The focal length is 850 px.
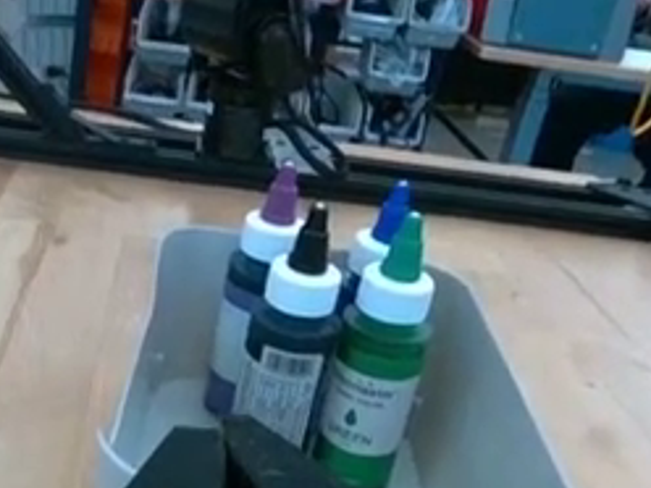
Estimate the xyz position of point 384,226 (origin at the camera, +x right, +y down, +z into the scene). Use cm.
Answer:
(2.2, -0.7, 36.9)

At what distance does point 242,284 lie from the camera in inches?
14.25

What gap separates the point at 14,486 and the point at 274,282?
131mm

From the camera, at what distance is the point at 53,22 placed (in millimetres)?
2554

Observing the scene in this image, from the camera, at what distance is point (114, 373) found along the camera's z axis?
0.413 meters

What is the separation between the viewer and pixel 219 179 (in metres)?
0.702

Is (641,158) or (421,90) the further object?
(641,158)

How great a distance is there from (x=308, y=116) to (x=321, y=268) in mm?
457

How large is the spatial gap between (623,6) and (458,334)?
2.092 meters

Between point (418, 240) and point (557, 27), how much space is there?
209.7 cm

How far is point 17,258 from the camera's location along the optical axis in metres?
0.504

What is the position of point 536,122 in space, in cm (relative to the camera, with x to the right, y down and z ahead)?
(57.9, -34.3, 265.0)

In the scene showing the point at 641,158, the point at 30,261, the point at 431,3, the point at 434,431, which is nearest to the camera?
the point at 434,431

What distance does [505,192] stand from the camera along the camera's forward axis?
2.559 ft

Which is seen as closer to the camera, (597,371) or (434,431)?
(434,431)

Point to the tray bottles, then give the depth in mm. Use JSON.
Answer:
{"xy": [318, 329], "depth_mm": 333}

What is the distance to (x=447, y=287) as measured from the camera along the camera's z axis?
1.306ft

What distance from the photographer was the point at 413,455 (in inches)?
15.53
